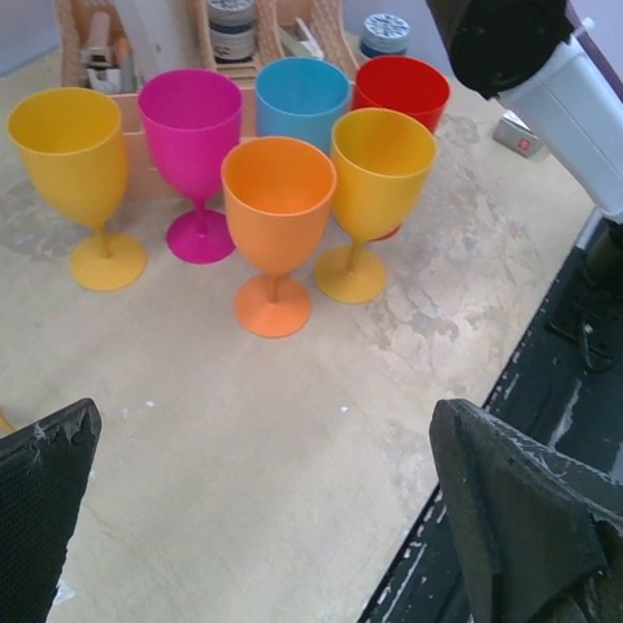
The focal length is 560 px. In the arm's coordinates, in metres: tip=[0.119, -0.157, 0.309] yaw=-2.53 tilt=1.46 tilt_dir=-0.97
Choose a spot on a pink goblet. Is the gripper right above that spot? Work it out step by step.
Pink goblet: pixel (188, 100)
Spot straight below the gripper: (263, 601)
Offset right in the picture ≈ -0.081 m
Offset up in the picture ≈ 0.366 m
Picture right, in the arm's axes = (cos(yaw), sin(yaw)) = (cos(-2.53), sin(-2.53)) = (-0.819, -0.574)
Picture up, in the arm's axes = (-sin(yaw), cos(yaw)) = (0.574, -0.819)
Move = offset right · picture right + offset up · picture up = -0.081 · (-0.819, -0.574) + 0.366 · (0.574, -0.819) = (0.276, -0.253) m
Target = tip + move = (0.119, -0.157) + (0.276, -0.253) = (0.395, -0.410) m
Distance to move = √(0.276² + (-0.253)²) = 0.374 m
Lined up (within 0.02 m)? 0.374 ≥ 0.02, so no
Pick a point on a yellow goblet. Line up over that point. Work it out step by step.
Yellow goblet: pixel (65, 120)
Spot straight below the gripper: (263, 601)
Offset right in the picture ≈ -0.177 m
Offset up in the picture ≈ 0.329 m
Picture right, in the arm's axes = (cos(yaw), sin(yaw)) = (cos(-2.53), sin(-2.53)) = (-0.819, -0.574)
Picture up, in the arm's axes = (-sin(yaw), cos(yaw)) = (0.574, -0.819)
Move = offset right · picture right + offset up · picture up = -0.177 · (-0.819, -0.574) + 0.329 · (0.574, -0.819) = (0.334, -0.168) m
Target = tip + move = (0.119, -0.157) + (0.334, -0.168) = (0.453, -0.325) m
Distance to move = √(0.334² + (-0.168)²) = 0.374 m
Lined up before the move (within 0.02 m)? 0.374 ≥ 0.02, so no
